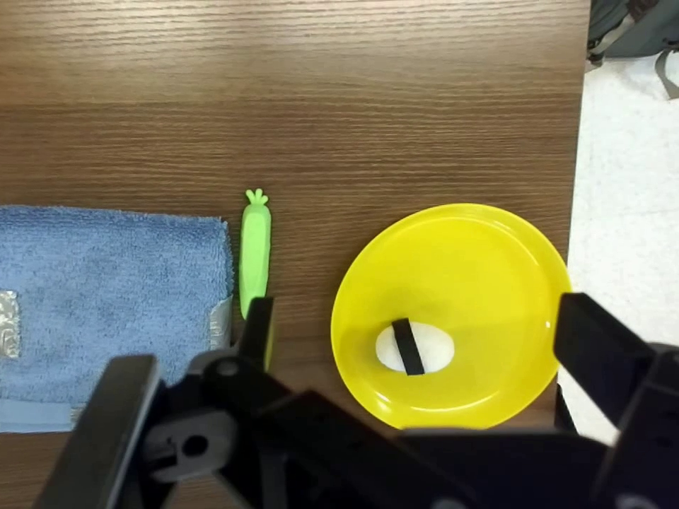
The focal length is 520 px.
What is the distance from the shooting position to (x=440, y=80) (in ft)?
1.222

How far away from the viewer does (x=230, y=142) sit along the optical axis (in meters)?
0.369

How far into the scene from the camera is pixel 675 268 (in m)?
1.203

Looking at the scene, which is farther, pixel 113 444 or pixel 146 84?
pixel 146 84

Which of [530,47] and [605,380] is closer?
[605,380]

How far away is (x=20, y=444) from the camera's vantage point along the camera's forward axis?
1.341 ft

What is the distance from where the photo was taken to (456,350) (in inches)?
16.38

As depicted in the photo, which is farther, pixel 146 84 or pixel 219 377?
pixel 146 84

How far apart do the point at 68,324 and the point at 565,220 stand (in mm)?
376

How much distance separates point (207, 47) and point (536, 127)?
24.2 cm

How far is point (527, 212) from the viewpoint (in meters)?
0.400

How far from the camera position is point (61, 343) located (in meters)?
0.369

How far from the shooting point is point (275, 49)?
35.8 cm

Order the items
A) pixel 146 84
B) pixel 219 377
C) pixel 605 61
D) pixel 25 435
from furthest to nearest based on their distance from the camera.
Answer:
pixel 605 61, pixel 25 435, pixel 146 84, pixel 219 377

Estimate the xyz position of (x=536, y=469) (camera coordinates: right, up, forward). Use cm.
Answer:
(3.3, -3.6, 8.7)

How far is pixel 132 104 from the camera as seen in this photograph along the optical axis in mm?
357

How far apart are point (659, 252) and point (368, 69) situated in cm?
109.3

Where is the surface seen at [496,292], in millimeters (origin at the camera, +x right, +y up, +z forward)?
(122, -30, 406)

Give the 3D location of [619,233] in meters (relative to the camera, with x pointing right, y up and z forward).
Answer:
(0.627, 0.047, 1.173)

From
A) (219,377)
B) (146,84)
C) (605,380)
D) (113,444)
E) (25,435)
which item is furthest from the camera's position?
(25,435)

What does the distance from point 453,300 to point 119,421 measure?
13.35 inches

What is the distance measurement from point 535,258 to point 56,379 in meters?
0.366
